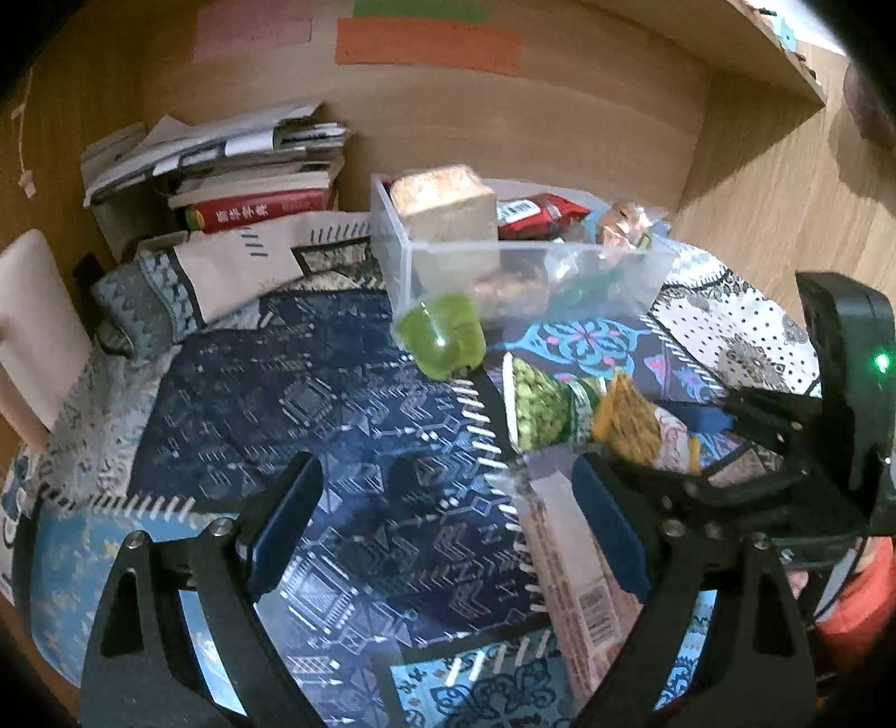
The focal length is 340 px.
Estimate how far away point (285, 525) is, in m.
0.075
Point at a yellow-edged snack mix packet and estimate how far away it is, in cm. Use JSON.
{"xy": [628, 426], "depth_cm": 14.8}
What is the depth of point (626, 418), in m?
0.151
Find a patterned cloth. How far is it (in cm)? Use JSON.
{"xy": [336, 404], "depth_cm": 18.4}
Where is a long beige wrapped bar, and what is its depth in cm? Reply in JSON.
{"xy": [572, 577], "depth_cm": 10.9}
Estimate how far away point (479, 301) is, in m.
0.226
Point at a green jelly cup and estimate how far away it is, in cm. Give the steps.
Pixel: (446, 334)
Endpoints: (427, 299), (457, 377)
Apparent span = sqrt((457 - 427)^2 + (377 - 299)^2) = 84 px
Real span ≈ 4.8 cm
Depth = focal length * real span / apparent span = 340 * 4.8 / 84 = 19.4 cm
